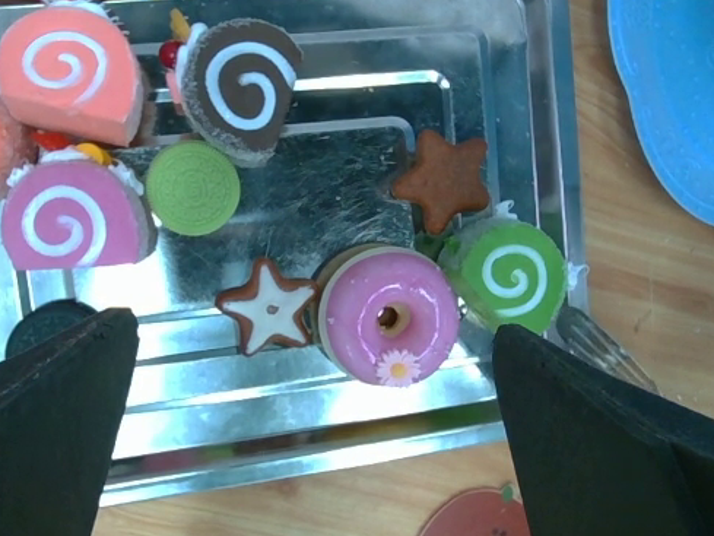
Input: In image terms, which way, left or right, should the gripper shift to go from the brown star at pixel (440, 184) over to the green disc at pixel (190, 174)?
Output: left
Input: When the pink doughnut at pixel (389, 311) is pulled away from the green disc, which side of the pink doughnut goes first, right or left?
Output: right
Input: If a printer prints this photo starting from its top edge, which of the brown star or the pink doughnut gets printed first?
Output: the brown star
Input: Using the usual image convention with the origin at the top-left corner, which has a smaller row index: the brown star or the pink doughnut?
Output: the brown star
